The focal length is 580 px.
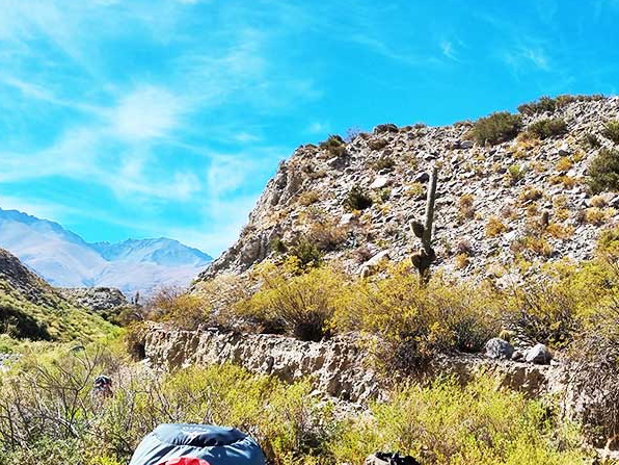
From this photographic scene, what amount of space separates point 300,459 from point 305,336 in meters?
4.05

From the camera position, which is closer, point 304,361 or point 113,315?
point 304,361

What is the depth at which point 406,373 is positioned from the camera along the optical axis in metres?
8.49

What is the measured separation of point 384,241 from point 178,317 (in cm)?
610

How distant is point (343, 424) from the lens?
7.96 m

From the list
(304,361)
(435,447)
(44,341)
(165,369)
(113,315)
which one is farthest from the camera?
(113,315)

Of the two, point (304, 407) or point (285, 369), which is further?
point (285, 369)

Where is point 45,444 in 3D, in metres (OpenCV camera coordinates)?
(-2.40, 1.97, 5.76)

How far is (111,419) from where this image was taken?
6.52m

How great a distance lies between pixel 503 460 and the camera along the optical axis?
19.2 feet

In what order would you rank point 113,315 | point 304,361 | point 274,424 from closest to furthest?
point 274,424 → point 304,361 → point 113,315

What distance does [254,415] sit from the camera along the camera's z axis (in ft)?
25.2

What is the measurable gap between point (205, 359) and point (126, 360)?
368cm

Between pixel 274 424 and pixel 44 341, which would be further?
pixel 44 341

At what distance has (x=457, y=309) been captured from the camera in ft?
29.4

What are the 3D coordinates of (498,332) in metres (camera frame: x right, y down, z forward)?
(3.00, 1.59, 8.86)

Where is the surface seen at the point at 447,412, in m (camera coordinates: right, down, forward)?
(1.63, 2.12, 6.64)

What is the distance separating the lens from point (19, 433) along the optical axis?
251 inches

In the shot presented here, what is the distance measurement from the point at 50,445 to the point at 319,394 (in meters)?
4.40

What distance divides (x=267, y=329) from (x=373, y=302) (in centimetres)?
306

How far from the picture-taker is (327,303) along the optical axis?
10908 millimetres

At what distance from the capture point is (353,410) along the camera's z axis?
8.63m

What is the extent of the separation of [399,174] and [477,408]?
596 inches
